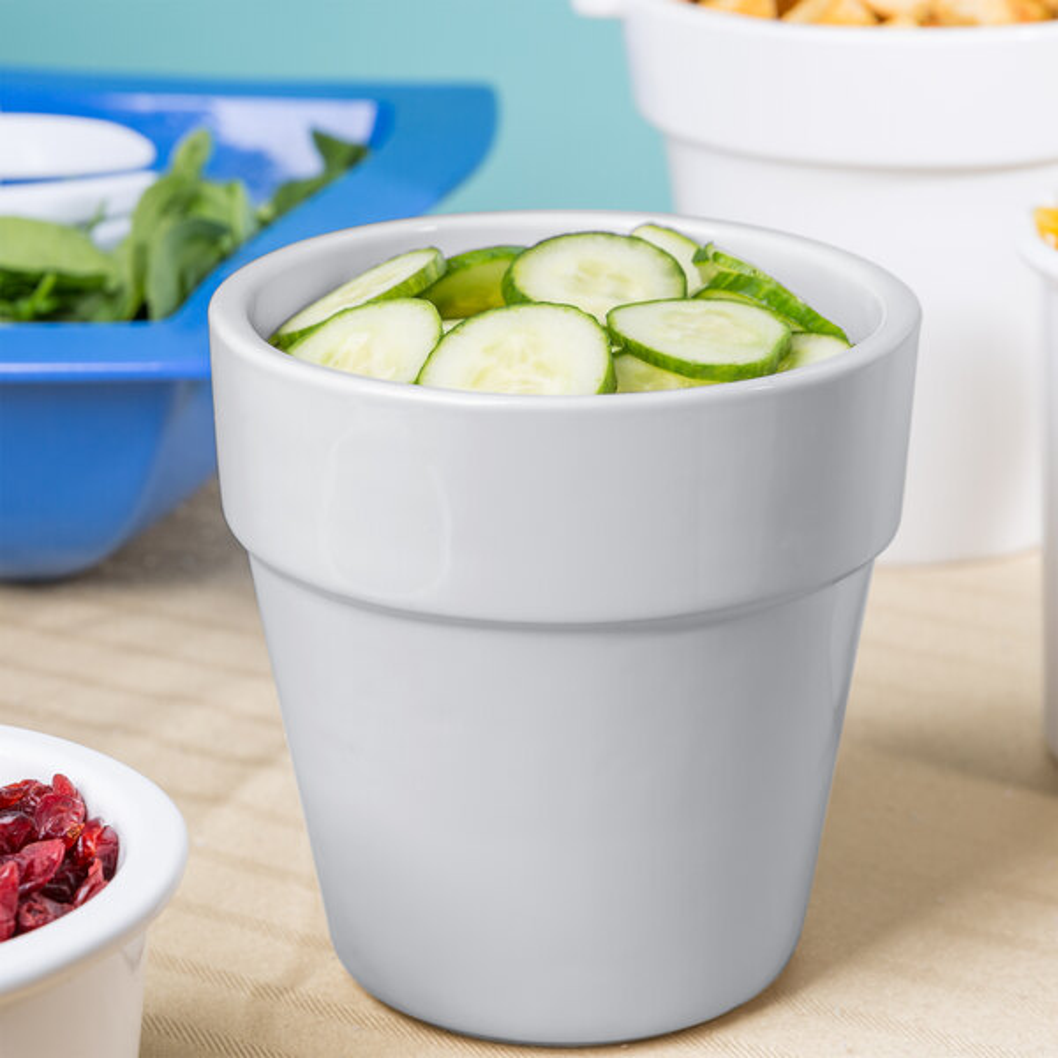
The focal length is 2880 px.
How far away does the white container at (x=563, y=642) sit from the point where this was shot? I need it in cm.
63.3 cm
Work out how far the sliced cucumber pile at (x=563, y=320) is from the camera's viewpoint. I need it in cm.
64.1 cm
How much distance separates the camera from point (x=928, y=859)? I need it in cm.
79.1 cm
Distance of the cucumber slice at (x=524, y=353) from the lens? I need it in cm.
63.8 cm
Measure how far the white container at (x=563, y=642) and the sliced cucumber pile at (x=563, y=320) are from each other. I need it in cm.
7.2 cm
